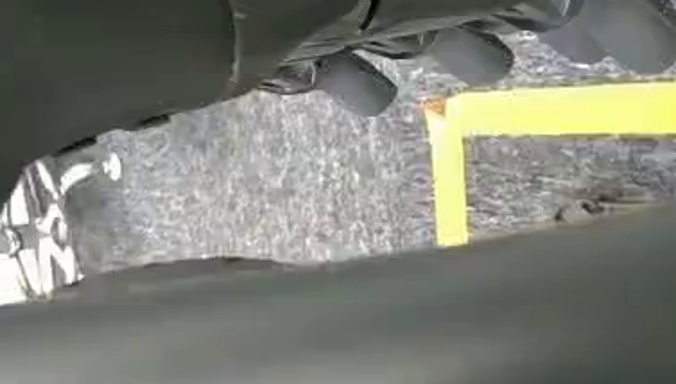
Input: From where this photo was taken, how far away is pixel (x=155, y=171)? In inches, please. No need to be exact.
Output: 53 inches
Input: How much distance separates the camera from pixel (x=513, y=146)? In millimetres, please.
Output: 780 millimetres
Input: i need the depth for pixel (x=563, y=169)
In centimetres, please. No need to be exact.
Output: 74 centimetres
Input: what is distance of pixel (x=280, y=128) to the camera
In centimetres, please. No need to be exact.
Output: 107 centimetres
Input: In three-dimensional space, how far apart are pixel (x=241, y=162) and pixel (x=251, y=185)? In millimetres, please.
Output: 39 millimetres
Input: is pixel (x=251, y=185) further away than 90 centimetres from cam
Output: yes
